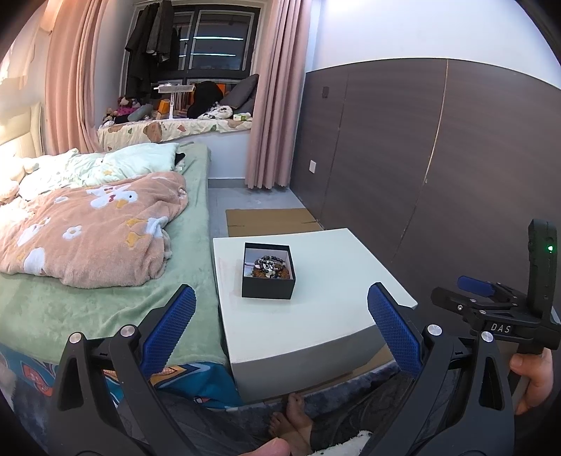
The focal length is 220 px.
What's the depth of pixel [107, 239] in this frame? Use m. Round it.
The camera is 0.39 meters from pixel [107, 239].
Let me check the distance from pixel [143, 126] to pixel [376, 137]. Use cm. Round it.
Best guess: 186 centimeters.
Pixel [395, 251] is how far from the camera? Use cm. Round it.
About 93 centimeters.
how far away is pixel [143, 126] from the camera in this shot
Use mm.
1493 millimeters, roughly.
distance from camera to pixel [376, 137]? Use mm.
1003 millimeters or so.
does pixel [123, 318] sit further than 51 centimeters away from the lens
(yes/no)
No.
